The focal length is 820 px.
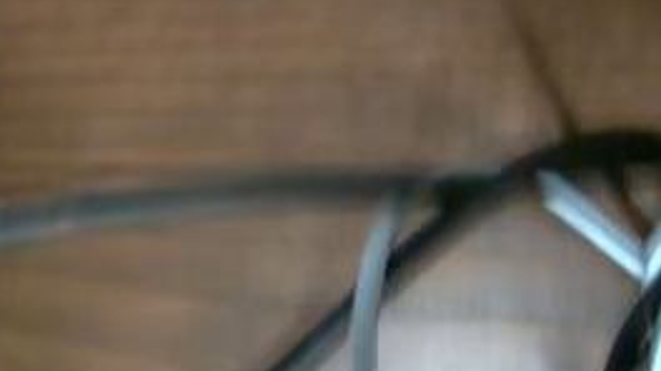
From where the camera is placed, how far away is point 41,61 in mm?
200

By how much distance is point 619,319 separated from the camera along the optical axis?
160 mm

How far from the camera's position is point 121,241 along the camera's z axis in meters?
0.200

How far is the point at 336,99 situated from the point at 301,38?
0.014m

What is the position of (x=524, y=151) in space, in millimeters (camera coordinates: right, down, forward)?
(39, -7, 163)

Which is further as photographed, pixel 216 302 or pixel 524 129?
pixel 216 302

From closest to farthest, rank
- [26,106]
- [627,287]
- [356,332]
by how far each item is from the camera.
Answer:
[627,287] < [356,332] < [26,106]

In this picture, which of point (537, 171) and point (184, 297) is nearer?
point (537, 171)

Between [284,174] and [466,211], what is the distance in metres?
0.042

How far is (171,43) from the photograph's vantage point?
0.187 m

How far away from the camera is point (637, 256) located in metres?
0.157

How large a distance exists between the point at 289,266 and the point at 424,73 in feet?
0.174

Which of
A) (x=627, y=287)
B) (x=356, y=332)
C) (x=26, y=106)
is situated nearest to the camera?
(x=627, y=287)

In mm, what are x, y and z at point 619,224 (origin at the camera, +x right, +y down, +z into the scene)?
(58, 8, 158)

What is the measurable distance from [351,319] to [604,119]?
2.76 inches

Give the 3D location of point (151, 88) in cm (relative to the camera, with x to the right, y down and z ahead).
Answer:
(-3.9, -2.1, 19.1)

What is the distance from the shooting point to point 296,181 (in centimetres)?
18.2

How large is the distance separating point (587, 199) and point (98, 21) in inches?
4.52

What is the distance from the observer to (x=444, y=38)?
16.5 cm

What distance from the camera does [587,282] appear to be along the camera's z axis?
0.162 metres

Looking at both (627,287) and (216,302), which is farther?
(216,302)

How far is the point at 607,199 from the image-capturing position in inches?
6.23
